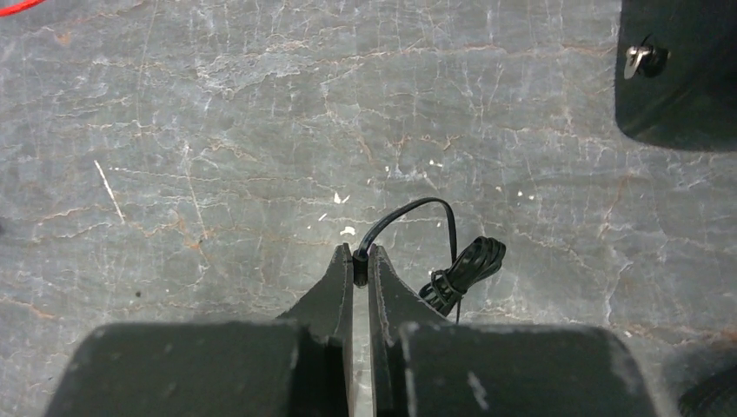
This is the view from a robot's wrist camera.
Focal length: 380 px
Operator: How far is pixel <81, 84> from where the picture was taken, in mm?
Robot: 355 mm
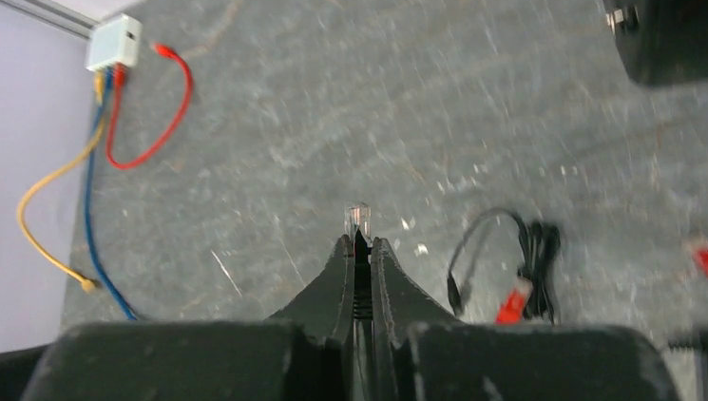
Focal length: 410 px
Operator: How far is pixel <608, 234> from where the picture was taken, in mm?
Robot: 253 mm
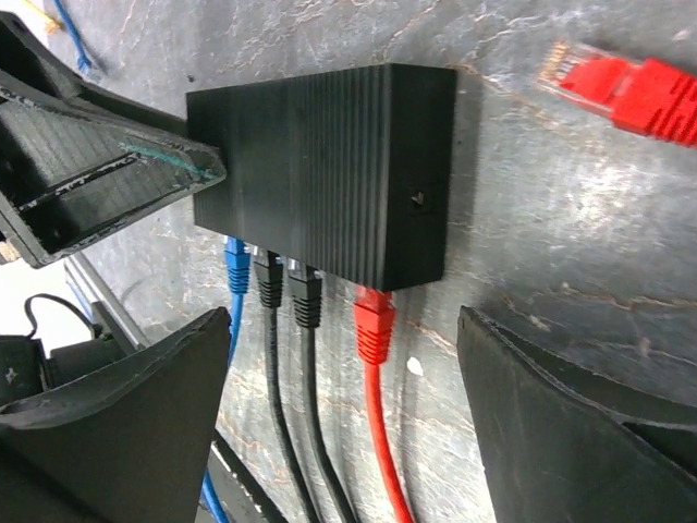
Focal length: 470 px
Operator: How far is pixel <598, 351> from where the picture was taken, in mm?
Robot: 122 mm
